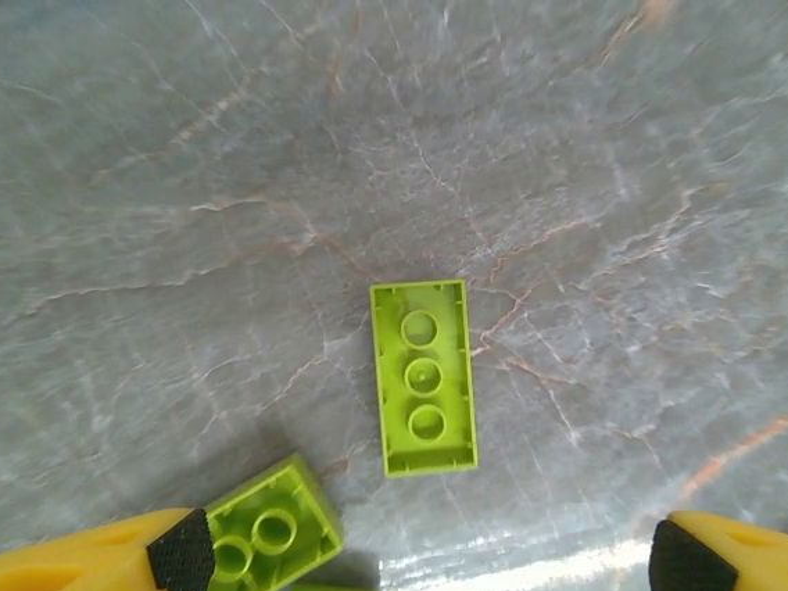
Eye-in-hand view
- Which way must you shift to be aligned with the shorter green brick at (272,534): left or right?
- Left
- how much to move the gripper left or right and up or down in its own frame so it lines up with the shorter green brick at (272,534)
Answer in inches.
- Left by 2.0 in and down by 2.4 in
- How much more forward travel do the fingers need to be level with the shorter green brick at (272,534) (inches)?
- About 2.3 in
